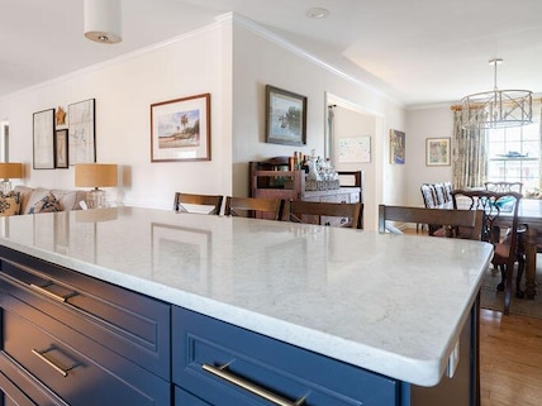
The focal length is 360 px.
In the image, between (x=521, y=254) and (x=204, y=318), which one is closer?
(x=204, y=318)

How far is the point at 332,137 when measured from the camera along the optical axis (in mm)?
6706

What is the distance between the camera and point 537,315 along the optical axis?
282 cm

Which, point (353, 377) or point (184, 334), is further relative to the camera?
point (184, 334)

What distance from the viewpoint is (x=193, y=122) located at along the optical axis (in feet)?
11.2

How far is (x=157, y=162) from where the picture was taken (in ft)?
12.6

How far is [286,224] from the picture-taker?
167 centimetres

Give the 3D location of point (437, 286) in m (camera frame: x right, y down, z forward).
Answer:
(0.35, 0.18, 0.77)

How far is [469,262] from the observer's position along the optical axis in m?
0.98

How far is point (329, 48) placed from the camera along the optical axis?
3753mm

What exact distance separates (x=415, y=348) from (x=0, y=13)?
3.97 m

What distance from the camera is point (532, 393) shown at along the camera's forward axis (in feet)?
6.14

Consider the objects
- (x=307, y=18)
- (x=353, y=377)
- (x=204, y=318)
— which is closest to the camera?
(x=353, y=377)

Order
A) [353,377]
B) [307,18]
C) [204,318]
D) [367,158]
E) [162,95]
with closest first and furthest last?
[353,377], [204,318], [307,18], [162,95], [367,158]

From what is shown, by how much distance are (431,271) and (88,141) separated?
471 cm

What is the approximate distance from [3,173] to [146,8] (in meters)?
4.27

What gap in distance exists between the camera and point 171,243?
4.01 ft

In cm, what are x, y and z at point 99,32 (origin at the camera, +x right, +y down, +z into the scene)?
(-81, -81, 170)

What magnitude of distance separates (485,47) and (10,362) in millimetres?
4569

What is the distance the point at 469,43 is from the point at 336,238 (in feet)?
11.3

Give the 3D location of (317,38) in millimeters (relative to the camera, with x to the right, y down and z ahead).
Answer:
(458, -1620, 3467)

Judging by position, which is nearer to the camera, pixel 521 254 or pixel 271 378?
pixel 271 378

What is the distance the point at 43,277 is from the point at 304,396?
0.93 meters
